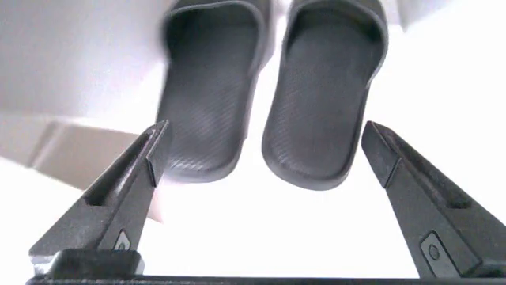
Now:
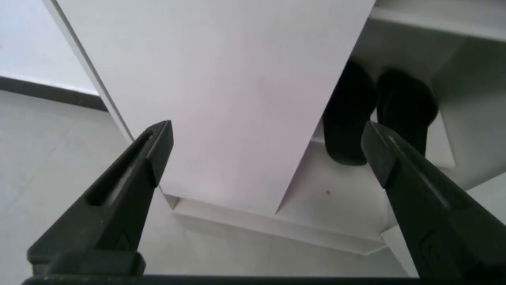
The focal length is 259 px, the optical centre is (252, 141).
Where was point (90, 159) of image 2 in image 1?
out of view
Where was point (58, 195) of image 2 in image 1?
out of view
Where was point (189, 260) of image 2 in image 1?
out of view
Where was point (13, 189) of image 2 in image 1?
out of view
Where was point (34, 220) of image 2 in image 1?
out of view
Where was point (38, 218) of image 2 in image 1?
out of view
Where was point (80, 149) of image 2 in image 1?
out of view
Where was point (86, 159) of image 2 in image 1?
out of view
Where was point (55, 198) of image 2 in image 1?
out of view
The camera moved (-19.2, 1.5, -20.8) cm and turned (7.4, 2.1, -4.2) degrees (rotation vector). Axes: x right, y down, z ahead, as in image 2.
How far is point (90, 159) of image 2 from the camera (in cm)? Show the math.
Match in image 1: out of view, so can't triangulate
Estimated depth ≈ 71.8 cm
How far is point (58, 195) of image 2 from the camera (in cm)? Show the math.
Match in image 1: out of view, so can't triangulate
Estimated depth ≈ 66.2 cm
